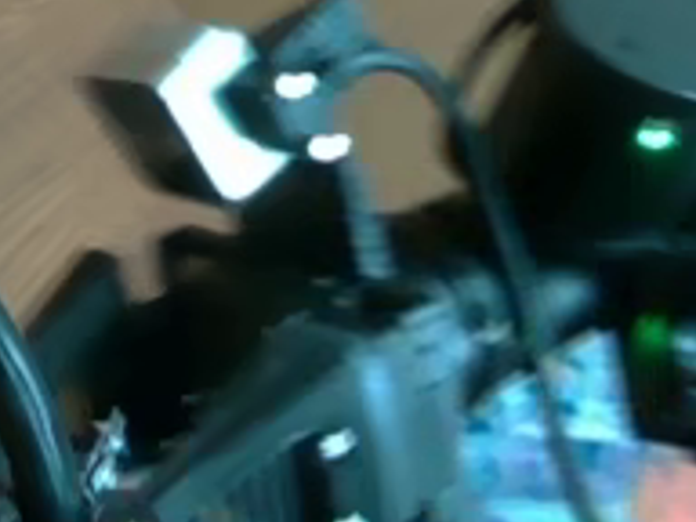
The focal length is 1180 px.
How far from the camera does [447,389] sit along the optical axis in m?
0.29

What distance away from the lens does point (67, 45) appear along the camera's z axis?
0.85 m

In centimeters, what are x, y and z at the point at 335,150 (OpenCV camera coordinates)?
(-0.4, -2.7, 29.3)

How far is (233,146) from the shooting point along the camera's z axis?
0.921 feet

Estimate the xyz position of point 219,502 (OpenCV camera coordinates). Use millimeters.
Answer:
(-28, 51, 257)

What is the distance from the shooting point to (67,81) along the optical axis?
0.83 metres

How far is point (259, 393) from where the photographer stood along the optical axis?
25.5 cm

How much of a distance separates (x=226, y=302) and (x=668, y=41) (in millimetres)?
125

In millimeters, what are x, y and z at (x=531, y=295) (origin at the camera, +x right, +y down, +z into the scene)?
(47, 8, 340)

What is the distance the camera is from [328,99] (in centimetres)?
28.9

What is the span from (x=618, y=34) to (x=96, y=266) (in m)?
0.15

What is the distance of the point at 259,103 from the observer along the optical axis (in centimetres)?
27.6

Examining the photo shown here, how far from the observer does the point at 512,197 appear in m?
0.33

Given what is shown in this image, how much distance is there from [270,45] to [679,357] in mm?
154

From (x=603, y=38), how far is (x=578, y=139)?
27 mm

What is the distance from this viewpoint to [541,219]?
1.096ft
